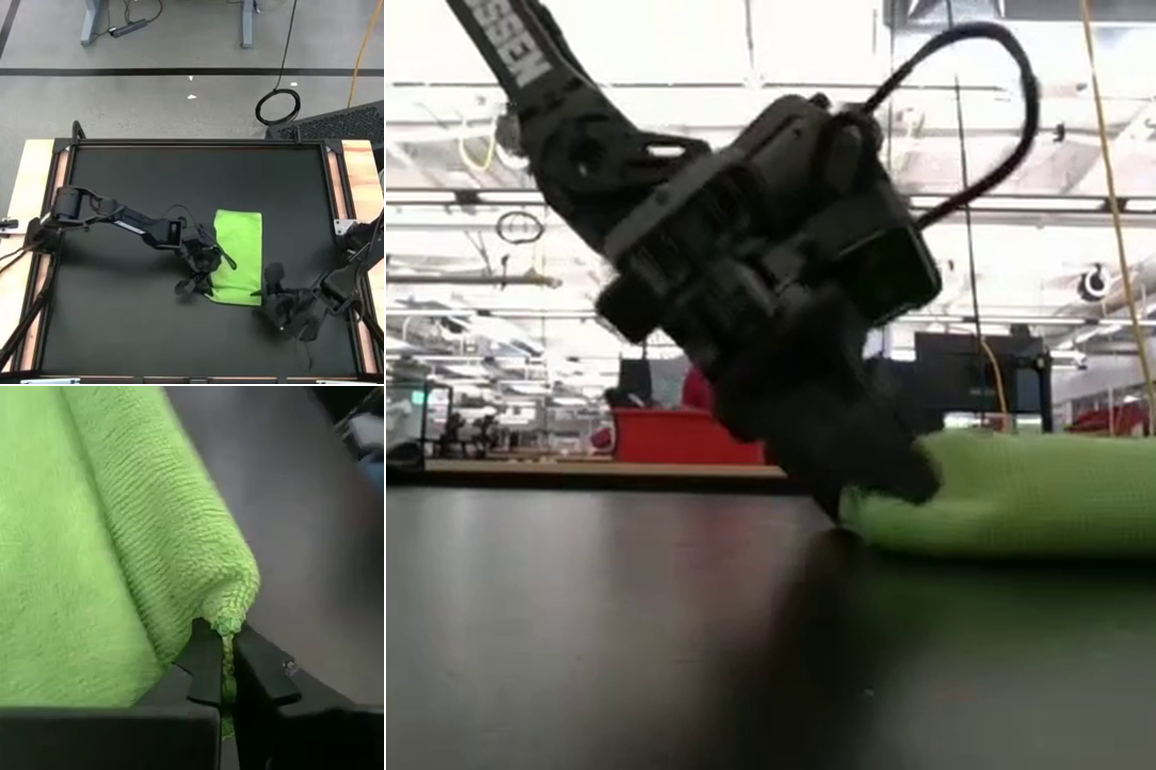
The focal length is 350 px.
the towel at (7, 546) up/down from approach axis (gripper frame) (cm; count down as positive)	-2.7
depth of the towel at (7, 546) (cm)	11.5
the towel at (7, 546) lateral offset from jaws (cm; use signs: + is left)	7.2
